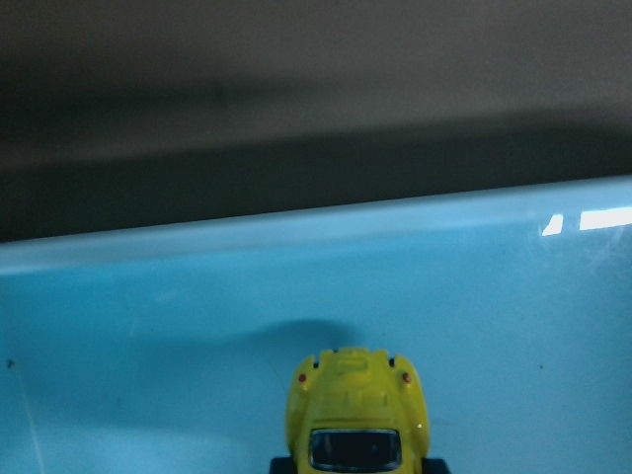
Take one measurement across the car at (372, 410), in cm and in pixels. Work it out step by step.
Physical size ≈ 4.3 cm
Endpoints: (285, 410), (427, 410)
Apparent size = 427 - 285 = 142 px
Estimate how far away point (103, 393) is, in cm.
18.9
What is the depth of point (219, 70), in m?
0.165
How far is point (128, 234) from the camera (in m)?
0.175
